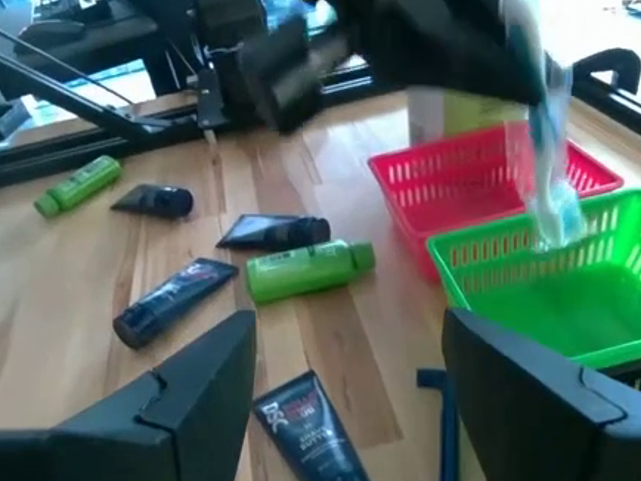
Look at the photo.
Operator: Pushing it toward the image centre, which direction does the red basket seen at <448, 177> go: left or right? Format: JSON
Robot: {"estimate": "left"}
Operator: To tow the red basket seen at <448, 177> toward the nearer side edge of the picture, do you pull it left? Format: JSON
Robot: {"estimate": "no"}
